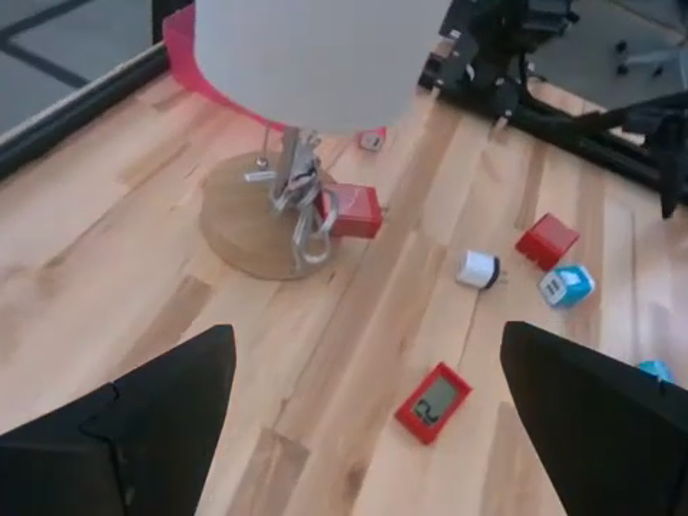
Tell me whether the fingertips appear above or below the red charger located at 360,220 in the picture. below
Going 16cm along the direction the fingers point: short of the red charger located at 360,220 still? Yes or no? yes
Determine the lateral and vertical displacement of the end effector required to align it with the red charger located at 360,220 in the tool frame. 1.4cm right and 5.2cm down
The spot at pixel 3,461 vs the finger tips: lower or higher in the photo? lower
